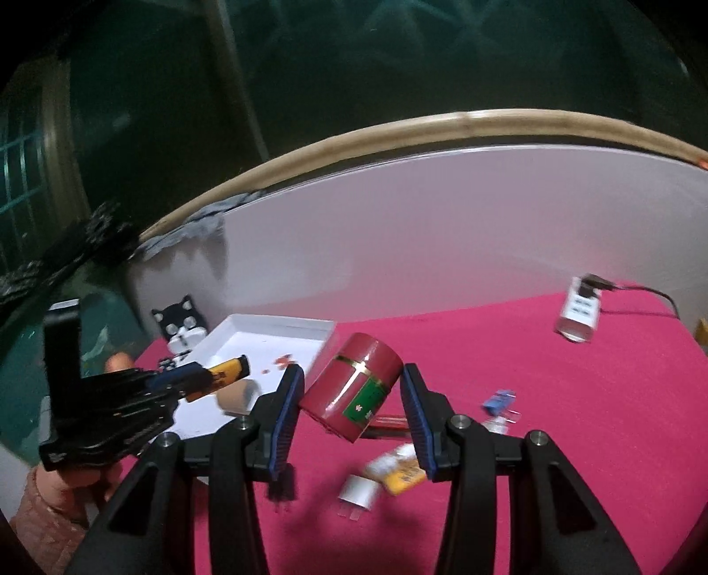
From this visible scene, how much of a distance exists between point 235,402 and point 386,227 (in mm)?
325

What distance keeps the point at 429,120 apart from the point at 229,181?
0.357m

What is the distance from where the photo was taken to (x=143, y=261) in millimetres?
518

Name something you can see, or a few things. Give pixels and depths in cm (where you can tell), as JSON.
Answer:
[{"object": "tilted red canister", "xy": [354, 389], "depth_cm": 9.5}, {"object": "red tablecloth", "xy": [575, 442]}]

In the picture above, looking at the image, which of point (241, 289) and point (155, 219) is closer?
point (241, 289)

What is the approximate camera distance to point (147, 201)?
55.3 centimetres

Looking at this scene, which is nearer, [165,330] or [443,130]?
[443,130]

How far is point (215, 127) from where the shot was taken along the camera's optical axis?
446mm

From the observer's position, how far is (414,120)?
0.334 m

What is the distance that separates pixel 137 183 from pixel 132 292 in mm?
313

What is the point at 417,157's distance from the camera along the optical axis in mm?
330

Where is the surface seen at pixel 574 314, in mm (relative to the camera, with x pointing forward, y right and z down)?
(276, 304, 22)

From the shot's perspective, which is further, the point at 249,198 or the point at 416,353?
the point at 249,198

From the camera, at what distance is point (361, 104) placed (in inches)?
16.33

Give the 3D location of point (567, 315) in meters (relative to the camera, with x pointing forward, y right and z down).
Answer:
(0.282, 0.295, 0.024)

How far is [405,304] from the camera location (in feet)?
1.457

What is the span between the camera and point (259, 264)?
46.4 cm

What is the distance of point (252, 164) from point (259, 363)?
38.7 cm
